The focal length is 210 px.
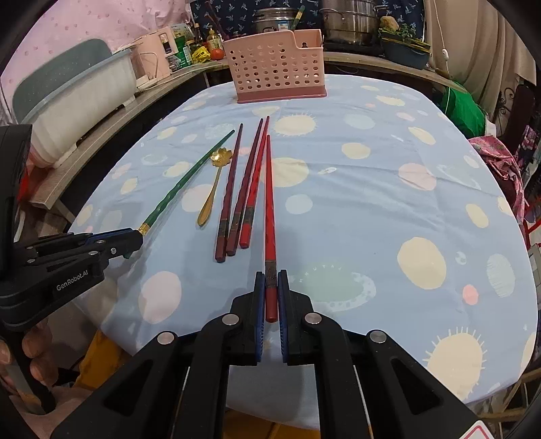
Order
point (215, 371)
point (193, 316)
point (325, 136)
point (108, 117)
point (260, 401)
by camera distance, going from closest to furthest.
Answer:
point (215, 371) → point (260, 401) → point (193, 316) → point (325, 136) → point (108, 117)

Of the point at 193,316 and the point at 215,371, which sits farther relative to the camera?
the point at 193,316

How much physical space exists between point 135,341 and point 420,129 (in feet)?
1.483

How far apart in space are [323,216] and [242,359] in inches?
5.46

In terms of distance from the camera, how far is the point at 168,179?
250 mm

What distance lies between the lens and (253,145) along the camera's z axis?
260mm

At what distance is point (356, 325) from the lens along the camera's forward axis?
0.393 ft

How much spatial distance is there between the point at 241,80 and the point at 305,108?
15.3cm

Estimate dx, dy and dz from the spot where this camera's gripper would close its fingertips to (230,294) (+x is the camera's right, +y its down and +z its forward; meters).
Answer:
(-0.032, 0.013, 0.018)

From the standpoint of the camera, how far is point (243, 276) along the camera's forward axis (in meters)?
0.155

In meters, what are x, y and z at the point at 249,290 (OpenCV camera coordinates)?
(-0.016, 0.046, 0.148)

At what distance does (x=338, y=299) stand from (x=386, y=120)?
0.955ft

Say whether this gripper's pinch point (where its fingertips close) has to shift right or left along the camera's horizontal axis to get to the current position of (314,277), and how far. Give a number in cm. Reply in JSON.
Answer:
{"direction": "right", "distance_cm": 2.9}

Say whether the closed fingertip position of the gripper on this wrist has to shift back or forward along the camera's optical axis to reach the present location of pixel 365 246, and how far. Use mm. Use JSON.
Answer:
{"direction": "forward", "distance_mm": 24}

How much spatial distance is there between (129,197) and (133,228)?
0.231 ft

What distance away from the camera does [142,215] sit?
21.7 centimetres

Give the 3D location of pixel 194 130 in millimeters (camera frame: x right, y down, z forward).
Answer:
(-141, -176, 333)

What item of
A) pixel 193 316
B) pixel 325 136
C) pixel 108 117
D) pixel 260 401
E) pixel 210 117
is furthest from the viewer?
pixel 108 117

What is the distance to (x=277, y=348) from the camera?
0.392ft

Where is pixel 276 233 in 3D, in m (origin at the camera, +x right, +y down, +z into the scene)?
(0.003, 0.005, 0.174)

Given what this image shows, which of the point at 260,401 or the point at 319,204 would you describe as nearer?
the point at 260,401

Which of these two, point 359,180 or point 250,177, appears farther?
point 250,177

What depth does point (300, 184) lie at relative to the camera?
204 mm

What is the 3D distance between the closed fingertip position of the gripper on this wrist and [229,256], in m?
0.053

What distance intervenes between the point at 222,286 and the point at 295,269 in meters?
0.056

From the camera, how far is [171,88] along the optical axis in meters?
0.474

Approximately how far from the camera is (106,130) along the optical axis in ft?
1.036
